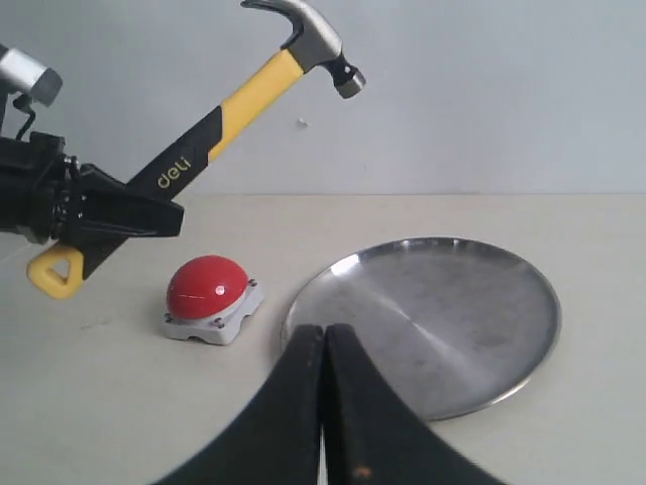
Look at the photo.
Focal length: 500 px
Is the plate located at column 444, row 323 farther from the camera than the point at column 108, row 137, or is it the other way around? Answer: The point at column 108, row 137 is farther.
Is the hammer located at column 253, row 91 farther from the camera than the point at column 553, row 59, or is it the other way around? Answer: The point at column 553, row 59 is farther.
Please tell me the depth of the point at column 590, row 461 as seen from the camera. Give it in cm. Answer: Approximately 33.3cm.
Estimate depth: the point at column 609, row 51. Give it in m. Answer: Roughly 0.542m.
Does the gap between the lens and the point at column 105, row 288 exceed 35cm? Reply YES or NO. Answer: YES.
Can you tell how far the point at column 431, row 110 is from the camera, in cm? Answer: The point at column 431, row 110 sits about 66.8cm away.
